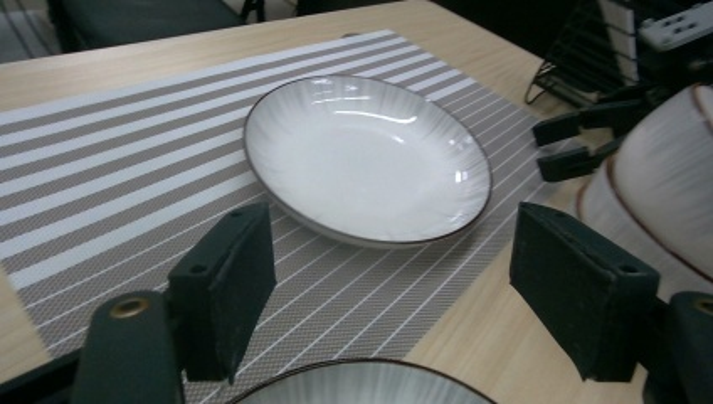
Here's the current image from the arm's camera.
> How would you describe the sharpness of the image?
Slightly soft and grainy
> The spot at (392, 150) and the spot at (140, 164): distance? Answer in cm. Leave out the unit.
18.8
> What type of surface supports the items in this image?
A light wood-grain tabletop
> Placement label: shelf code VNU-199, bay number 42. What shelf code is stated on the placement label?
The stated shelf code is VNU-199.
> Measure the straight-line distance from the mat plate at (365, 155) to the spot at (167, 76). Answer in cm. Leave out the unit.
19.1
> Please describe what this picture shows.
The picture shows a pale, dark-rimmed dish on a striped grey and white placemat, with similar dishware partly visible nearby and dark gripper fingers in the foreground.
